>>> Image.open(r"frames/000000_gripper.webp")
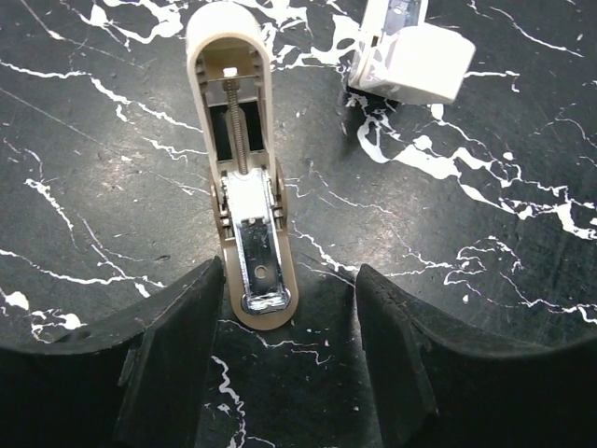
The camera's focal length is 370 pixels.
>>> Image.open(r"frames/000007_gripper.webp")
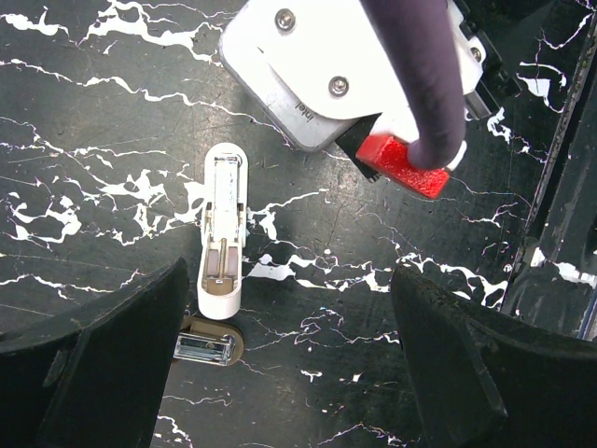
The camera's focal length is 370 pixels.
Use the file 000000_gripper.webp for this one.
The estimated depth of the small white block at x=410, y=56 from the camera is ten centimetres.
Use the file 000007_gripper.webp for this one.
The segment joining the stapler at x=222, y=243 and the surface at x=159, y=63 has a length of twelve centimetres.
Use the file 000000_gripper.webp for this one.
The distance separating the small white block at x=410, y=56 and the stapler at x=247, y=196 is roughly seven centimetres.
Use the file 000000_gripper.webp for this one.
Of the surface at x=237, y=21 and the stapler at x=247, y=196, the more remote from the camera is the stapler at x=247, y=196.
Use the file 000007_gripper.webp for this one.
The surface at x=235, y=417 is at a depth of twenty-six centimetres.
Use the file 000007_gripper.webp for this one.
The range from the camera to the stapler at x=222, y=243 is twenty-two centimetres.
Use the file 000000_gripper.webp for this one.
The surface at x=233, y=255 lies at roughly fifteen centimetres from the camera.
